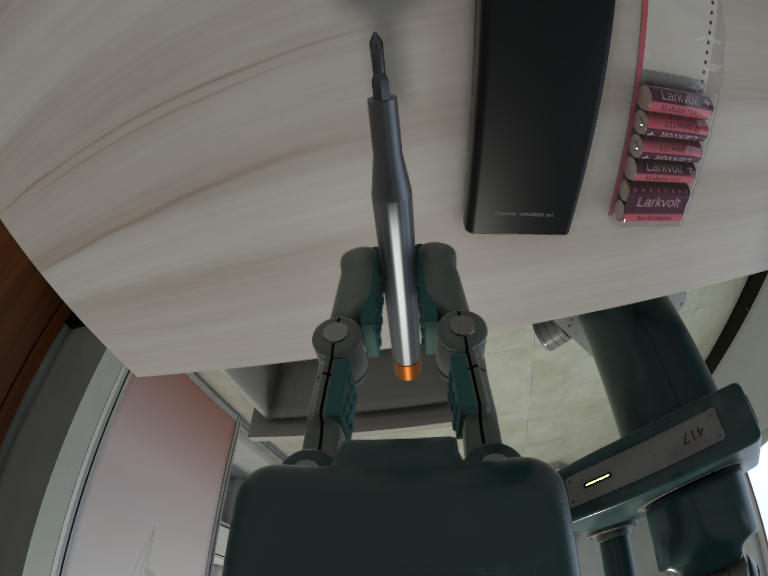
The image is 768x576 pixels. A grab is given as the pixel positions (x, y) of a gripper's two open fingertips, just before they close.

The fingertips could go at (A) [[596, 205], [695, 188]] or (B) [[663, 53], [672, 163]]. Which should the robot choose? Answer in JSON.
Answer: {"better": "A", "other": "finger_hits_object"}

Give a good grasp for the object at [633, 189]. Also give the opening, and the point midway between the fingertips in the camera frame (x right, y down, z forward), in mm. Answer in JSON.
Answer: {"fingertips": [[604, 155], [705, 159]], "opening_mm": 82, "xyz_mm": [166, -79, 182]}

